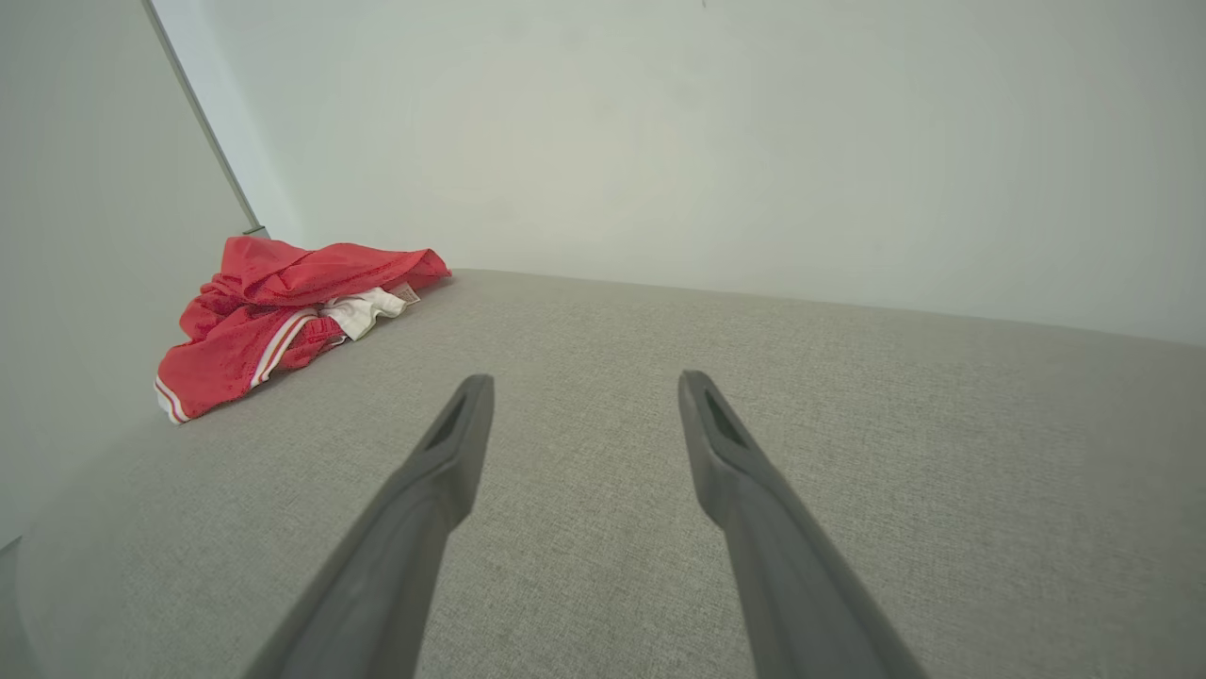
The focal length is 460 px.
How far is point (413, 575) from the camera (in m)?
0.070
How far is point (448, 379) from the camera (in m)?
0.356
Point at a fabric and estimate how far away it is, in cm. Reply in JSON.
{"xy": [985, 444], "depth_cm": 22.6}
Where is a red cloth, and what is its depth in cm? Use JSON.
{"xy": [257, 331], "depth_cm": 40.4}
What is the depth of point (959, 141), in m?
0.411
